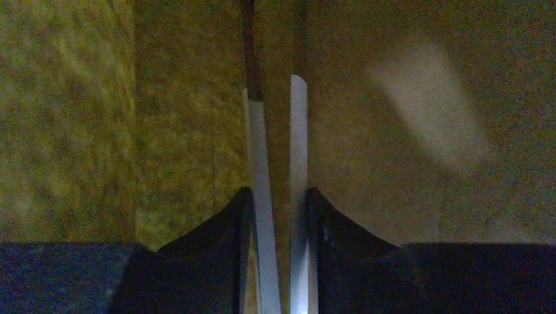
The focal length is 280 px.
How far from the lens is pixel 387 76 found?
0.149 meters

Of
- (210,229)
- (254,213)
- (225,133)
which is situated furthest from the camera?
(225,133)

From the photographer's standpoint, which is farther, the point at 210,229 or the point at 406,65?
the point at 406,65

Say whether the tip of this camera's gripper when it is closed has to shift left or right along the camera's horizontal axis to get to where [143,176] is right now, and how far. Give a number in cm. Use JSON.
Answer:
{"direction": "left", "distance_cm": 6.8}

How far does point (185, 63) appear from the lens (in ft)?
0.510

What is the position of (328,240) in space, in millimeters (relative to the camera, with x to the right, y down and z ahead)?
(13, 23, 80)

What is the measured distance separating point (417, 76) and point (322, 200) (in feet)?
0.273

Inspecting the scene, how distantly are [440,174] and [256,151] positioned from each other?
0.092m

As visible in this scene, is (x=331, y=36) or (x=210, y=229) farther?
(x=331, y=36)

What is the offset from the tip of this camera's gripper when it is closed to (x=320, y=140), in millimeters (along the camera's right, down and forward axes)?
(22, -27, 4)

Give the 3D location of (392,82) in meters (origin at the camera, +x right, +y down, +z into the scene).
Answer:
(0.057, -0.041, 0.148)

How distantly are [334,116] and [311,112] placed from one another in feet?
0.040

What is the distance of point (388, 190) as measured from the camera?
0.146m

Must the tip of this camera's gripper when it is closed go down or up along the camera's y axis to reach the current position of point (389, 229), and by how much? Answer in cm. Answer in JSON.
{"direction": "down", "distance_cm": 2.0}

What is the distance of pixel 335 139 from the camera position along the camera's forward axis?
153 mm

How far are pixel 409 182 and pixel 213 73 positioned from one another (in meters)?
0.121

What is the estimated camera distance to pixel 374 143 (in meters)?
0.150

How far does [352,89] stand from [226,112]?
7.1 centimetres

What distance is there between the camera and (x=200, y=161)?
151mm

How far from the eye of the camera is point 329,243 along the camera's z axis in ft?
0.253

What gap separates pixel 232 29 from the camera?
0.520ft

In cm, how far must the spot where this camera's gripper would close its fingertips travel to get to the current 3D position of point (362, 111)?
6.1

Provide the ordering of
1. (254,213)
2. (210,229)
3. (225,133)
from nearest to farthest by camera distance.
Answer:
(210,229)
(254,213)
(225,133)

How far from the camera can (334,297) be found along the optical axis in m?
0.069

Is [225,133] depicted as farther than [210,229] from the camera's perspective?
Yes

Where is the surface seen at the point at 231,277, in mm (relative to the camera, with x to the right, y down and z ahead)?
(-15, 34, 81)

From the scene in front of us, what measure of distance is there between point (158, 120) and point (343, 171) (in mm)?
100
